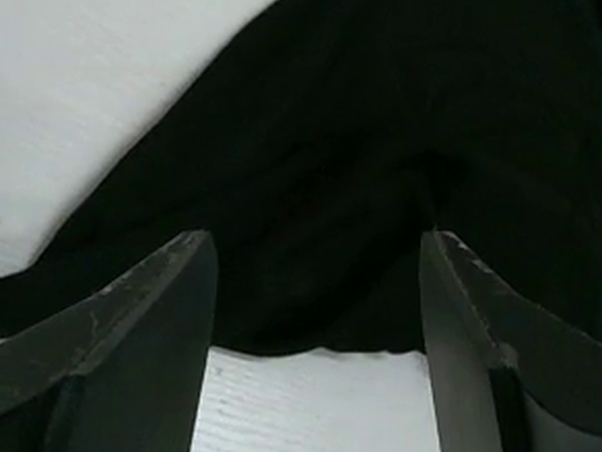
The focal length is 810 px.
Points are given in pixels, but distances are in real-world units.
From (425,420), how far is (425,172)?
111 mm

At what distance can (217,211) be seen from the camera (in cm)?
30.6

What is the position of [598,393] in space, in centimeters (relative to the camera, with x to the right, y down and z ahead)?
(2.7, 1.5, 7.3)

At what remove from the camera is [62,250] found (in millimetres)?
264

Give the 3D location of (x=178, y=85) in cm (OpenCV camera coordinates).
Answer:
(-4.7, -5.5, 31.2)

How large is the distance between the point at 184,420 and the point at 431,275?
0.152 ft

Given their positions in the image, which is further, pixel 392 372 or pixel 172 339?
pixel 392 372

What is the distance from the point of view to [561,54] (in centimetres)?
50.8

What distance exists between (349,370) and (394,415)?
30mm

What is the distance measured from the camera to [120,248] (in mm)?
271

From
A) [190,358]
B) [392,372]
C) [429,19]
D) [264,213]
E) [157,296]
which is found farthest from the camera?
[429,19]

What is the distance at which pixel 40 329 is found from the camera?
100mm

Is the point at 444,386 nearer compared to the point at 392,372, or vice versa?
the point at 444,386

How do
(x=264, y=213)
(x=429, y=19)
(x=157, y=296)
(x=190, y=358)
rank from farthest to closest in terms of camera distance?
1. (x=429, y=19)
2. (x=264, y=213)
3. (x=190, y=358)
4. (x=157, y=296)

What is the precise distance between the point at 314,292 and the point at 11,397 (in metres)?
0.244

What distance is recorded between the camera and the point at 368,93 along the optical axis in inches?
14.82

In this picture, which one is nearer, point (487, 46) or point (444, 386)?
point (444, 386)

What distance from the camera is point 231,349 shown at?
300 mm

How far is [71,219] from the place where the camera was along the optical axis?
26.9 cm

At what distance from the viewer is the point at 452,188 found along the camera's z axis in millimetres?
384

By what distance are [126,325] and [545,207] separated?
37.7cm

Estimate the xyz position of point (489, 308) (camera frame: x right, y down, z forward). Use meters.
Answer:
(0.024, 0.010, 0.101)

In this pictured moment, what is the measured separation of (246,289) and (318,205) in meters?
0.051
